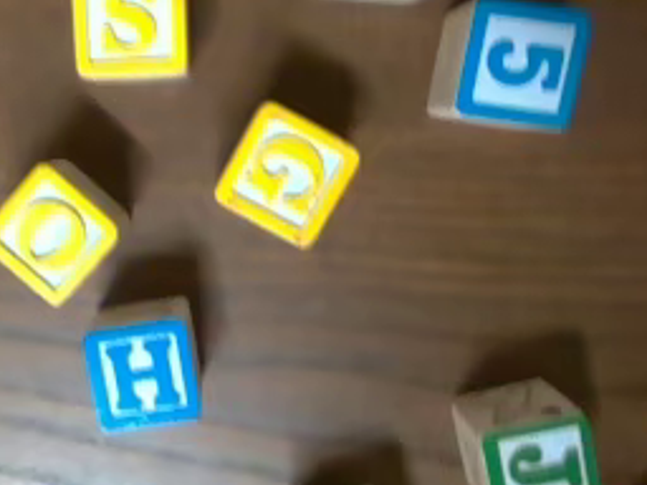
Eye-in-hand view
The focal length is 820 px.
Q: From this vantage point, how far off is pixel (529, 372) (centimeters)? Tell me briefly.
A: From the viewpoint of this photo, pixel (529, 372) is 27.5 cm away.
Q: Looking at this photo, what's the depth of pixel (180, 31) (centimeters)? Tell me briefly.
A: The depth of pixel (180, 31) is 21.8 cm.
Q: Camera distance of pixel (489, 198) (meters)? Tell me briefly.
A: From where the picture was taken, pixel (489, 198) is about 0.265 m away.
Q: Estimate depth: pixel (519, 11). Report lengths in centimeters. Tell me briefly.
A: The camera sees pixel (519, 11) at a depth of 22.9 cm.
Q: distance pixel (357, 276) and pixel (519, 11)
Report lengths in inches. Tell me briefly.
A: The 3D distance between pixel (357, 276) and pixel (519, 11) comes to 3.4 in.
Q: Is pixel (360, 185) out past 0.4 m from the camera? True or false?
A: False
